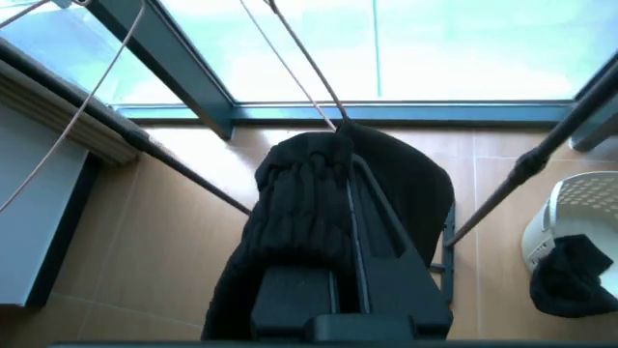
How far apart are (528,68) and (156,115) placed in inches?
68.63

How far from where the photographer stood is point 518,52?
3.438 ft

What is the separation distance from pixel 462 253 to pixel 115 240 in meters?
1.59

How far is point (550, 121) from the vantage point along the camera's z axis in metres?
1.21

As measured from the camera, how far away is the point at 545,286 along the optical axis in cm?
85.4

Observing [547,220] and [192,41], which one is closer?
[547,220]

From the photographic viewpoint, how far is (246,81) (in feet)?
4.76

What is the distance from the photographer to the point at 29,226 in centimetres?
148.4

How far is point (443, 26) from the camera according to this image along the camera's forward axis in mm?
983

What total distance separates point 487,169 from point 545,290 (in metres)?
0.52

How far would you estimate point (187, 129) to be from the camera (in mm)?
1707

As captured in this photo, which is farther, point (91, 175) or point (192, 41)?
point (91, 175)

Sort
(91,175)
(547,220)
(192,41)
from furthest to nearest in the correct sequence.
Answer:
(91,175)
(192,41)
(547,220)

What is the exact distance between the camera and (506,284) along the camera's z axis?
1087 mm

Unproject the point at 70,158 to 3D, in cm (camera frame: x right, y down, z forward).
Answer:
(-126.2, -9.5, 165.7)

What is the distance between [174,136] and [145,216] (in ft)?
1.47

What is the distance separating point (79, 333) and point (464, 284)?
1671 mm

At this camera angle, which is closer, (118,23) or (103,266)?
(118,23)

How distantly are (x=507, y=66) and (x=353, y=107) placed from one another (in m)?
0.61

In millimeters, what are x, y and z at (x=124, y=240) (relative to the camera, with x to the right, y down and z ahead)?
(-912, 321, 1551)

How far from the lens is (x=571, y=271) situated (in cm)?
78.6

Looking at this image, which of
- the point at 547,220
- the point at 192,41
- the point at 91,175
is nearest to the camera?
the point at 547,220

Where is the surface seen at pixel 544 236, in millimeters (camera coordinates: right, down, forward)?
(663, 169, 866)
